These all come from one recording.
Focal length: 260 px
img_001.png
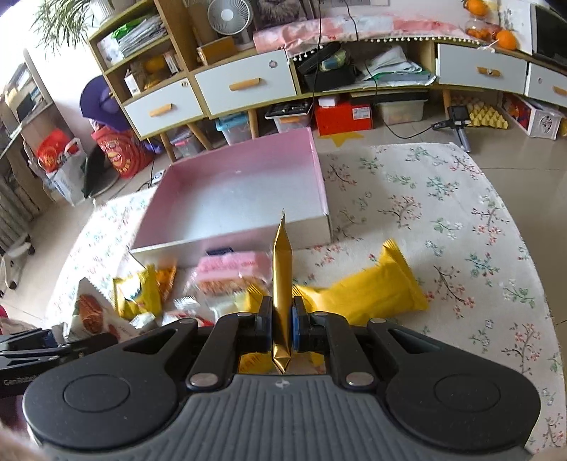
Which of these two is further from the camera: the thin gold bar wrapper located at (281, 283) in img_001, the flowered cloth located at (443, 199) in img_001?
the flowered cloth
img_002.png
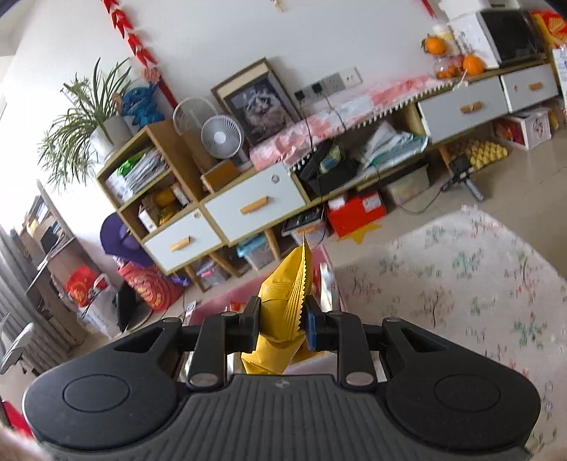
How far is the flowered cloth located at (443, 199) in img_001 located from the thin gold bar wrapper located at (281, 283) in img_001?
approximately 27 centimeters
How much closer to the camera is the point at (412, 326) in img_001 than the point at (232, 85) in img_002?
80 centimeters
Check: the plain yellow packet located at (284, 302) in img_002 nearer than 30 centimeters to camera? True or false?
true
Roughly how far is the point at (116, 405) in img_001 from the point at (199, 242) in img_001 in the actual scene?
approximately 25 centimeters
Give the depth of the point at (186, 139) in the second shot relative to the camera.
approximately 101 centimeters
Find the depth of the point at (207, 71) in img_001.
approximately 82 centimeters
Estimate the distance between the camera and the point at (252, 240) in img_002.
approximately 117 centimeters
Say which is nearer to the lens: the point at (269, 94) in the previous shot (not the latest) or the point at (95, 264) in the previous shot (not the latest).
the point at (95, 264) in the previous shot (not the latest)
